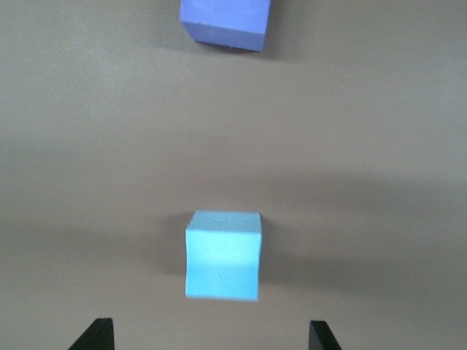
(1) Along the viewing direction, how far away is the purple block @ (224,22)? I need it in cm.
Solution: 22.8
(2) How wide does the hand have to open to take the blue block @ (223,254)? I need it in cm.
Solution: 6.1
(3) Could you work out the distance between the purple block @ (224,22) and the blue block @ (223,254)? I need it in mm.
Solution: 171
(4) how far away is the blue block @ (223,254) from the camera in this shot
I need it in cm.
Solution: 27.1
